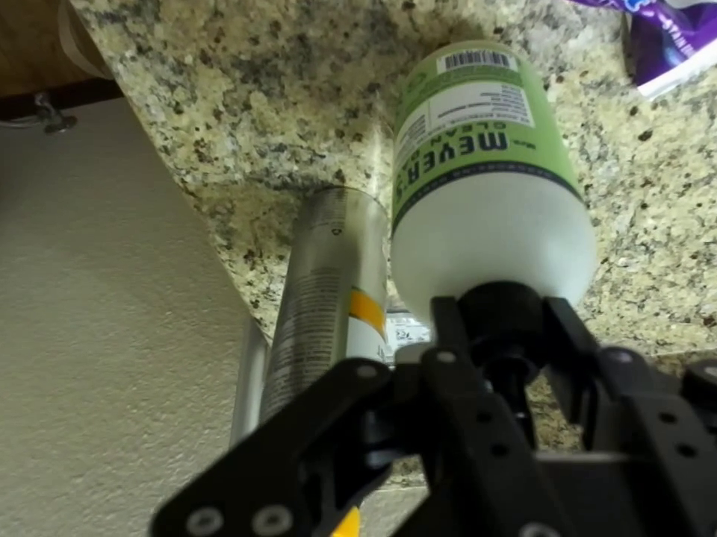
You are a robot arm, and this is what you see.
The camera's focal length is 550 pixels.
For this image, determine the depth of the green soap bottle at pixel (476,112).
About 18.5 cm

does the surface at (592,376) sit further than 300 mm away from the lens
No

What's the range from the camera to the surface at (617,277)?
About 33.2 cm

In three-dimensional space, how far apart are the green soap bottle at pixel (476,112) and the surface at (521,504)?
About 14.2 cm

